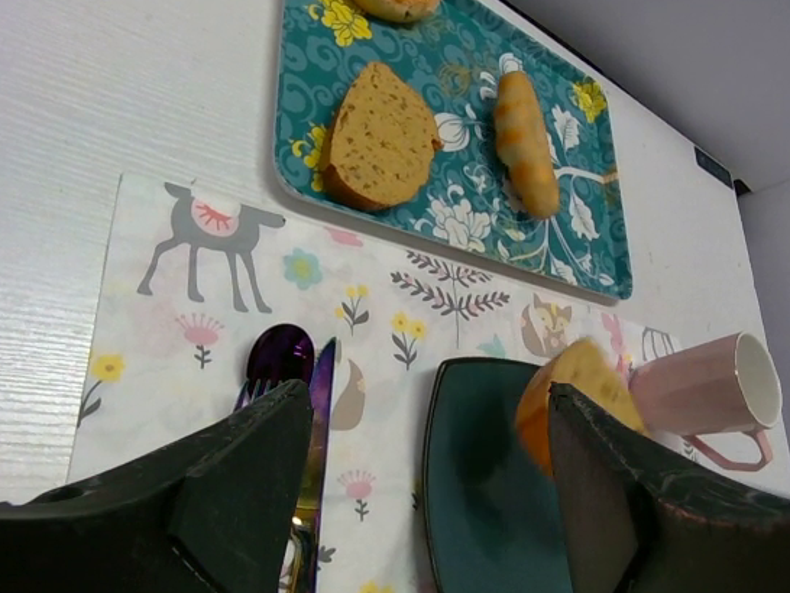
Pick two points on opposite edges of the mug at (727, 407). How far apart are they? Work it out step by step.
Real size ~ 10.9 cm
Edges: (659, 429), (780, 391)
Apparent size = sqrt((780 - 659)**2 + (429 - 391)**2) = 127 px
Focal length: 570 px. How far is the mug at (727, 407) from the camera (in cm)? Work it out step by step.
Distance = focal length * real size / apparent size = 570 * 10.9 / 127 = 48.9 cm
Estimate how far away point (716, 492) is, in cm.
7.6
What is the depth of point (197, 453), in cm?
9.3
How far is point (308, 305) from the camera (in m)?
0.35
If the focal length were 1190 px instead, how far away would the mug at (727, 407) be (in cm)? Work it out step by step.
Distance = focal length * real size / apparent size = 1190 * 10.9 / 127 = 102.1 cm
